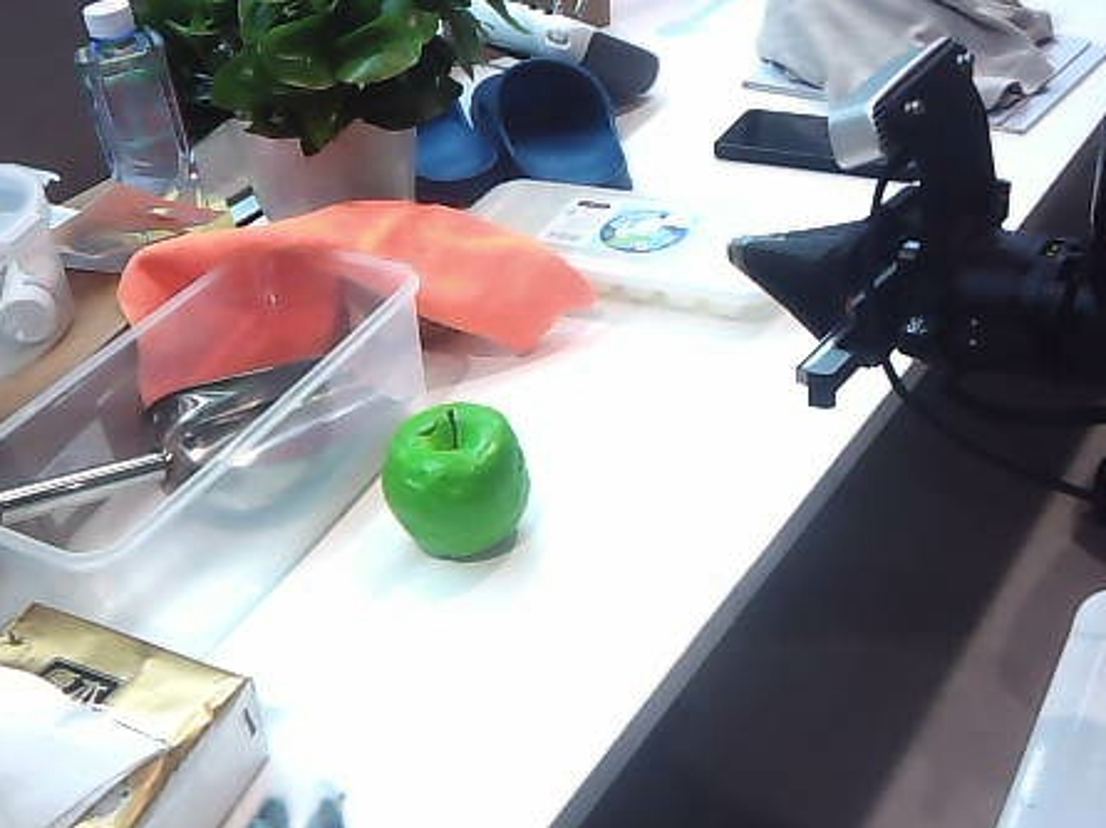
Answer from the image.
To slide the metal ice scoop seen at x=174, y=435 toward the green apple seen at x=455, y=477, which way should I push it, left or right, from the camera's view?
right
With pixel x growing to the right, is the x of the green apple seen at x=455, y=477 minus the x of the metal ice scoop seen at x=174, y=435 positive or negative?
positive
